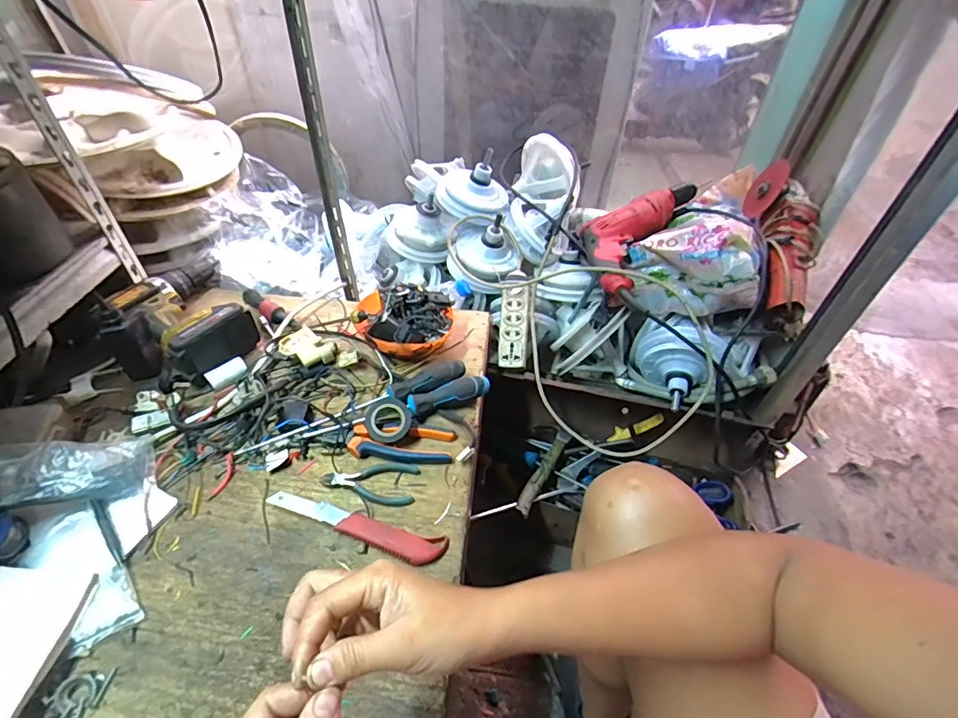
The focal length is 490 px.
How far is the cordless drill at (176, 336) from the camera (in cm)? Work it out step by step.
Edges: (119, 364), (242, 304)
True size across the view ≈ 20.6 cm
Size in pixels = sqrt((242 - 119)^2 + (364 - 304)^2) = 137 px
Depth = focal length * true size / size in pixels = 490 * 20.6 / 137 = 73.7 cm
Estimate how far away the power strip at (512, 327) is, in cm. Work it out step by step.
Edges: (514, 287), (513, 370)
True size across the view ≈ 14.1 cm
Size in pixels = sqrt((514 - 513)^2 + (370 - 287)^2) = 83 px
Depth = focal length * true size / size in pixels = 490 * 14.1 / 83 = 83.2 cm
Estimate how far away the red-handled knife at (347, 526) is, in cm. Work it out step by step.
Edges: (266, 501), (444, 552)
True size across the view ≈ 20.8 cm
Size in pixels = sqrt((444 - 266)^2 + (552 - 501)^2) = 185 px
Depth = focal length * true size / size in pixels = 490 * 20.8 / 185 = 55.1 cm
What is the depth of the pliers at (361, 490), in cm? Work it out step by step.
Edges: (322, 484), (410, 495)
True size across the view ≈ 10.8 cm
Size in pixels = sqrt((410 - 322)^2 + (495 - 484)^2) = 89 px
Depth = focal length * true size / size in pixels = 490 * 10.8 / 89 = 59.5 cm
